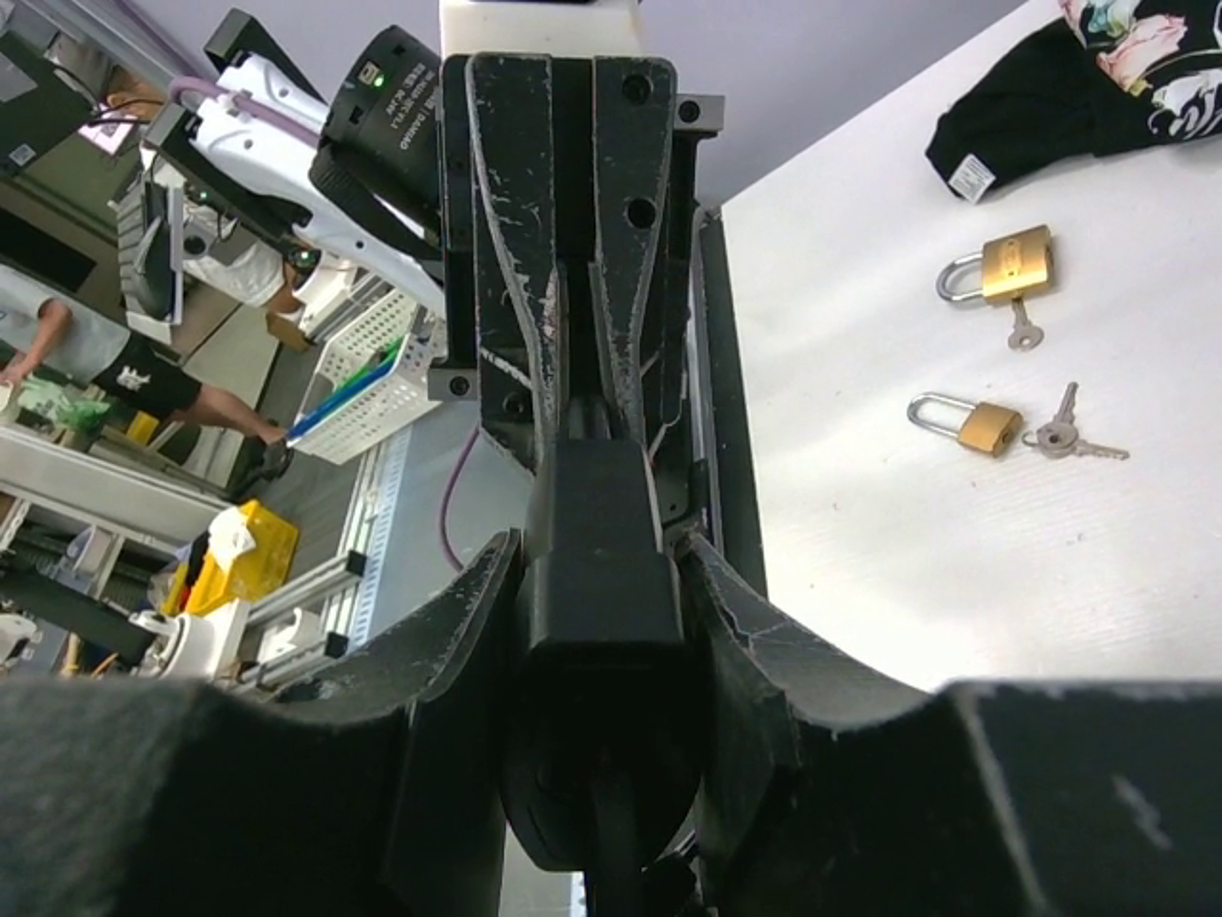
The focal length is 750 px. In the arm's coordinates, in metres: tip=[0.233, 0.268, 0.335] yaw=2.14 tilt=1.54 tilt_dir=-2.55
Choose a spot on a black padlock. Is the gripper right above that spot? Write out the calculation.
Black padlock: at (596, 545)
Spot straight below the gripper: (1044, 815)
Gap right in the picture ≈ 0.020 m (as if seen from straight overhead; perspective puts the point's pixel left of the landing spot)
Gap up in the picture ≈ -0.019 m (as if seen from straight overhead; perspective puts the point's pixel above the landing spot)
Picture right, in the arm's axes = (cos(yaw), sin(yaw)) = (cos(2.14), sin(2.14)) = (-0.539, 0.842)
Picture up, in the arm's axes = (-sin(yaw), cos(yaw)) = (-0.842, -0.539)
Move = gap right * picture right + gap up * picture up = 0.020 * (-0.539, 0.842) + (-0.019) * (-0.842, -0.539) = (0.005, 0.027) m
Target = tip + move = (0.233, 0.268) + (0.005, 0.027) = (0.238, 0.295) m
Length of the move = sqrt(0.005^2 + 0.027^2) = 0.027 m
Lined up (within 0.02 m)? 0.027 >= 0.02, so no
